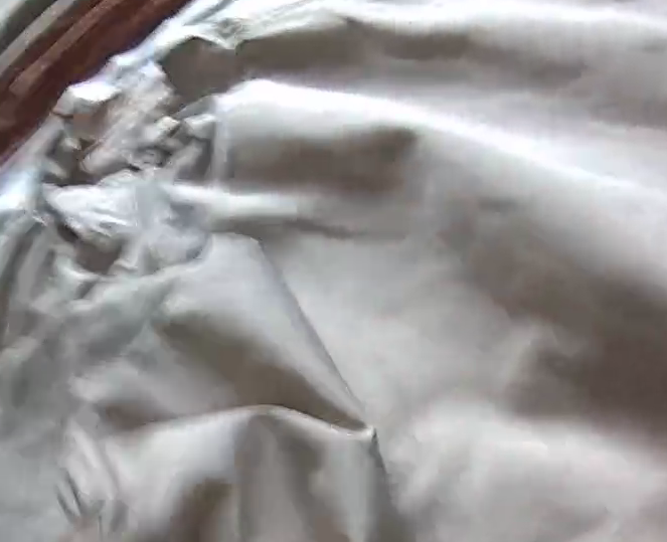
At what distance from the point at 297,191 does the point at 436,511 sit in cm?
15.9

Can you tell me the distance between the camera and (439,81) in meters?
0.271

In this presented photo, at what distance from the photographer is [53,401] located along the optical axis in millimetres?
316

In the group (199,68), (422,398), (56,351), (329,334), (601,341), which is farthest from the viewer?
(199,68)

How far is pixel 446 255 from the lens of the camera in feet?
0.746

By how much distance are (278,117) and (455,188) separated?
0.377ft

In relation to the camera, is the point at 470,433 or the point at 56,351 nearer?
the point at 470,433

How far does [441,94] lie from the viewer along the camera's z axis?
0.873ft

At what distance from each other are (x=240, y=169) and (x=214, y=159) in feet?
0.079

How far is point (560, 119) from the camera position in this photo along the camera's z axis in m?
0.229

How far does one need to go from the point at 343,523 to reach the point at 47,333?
256 millimetres

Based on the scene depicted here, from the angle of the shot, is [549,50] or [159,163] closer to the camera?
[549,50]

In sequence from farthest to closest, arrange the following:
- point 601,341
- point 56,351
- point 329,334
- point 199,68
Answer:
1. point 199,68
2. point 56,351
3. point 329,334
4. point 601,341

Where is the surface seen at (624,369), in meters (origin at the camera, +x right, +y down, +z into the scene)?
(0.088, 0.023, 0.170)

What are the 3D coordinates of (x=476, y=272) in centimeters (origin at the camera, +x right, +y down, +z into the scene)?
(5.0, -0.1, 21.6)

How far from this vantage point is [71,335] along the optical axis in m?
0.330

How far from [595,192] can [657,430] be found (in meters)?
0.077

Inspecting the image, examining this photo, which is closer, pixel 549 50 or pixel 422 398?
pixel 422 398

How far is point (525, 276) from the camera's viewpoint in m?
0.201

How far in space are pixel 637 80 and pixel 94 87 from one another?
0.439 meters

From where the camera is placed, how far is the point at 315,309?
9.99 inches

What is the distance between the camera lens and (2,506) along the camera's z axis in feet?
1.004

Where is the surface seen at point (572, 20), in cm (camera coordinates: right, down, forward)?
(11.1, -11.7, 25.0)
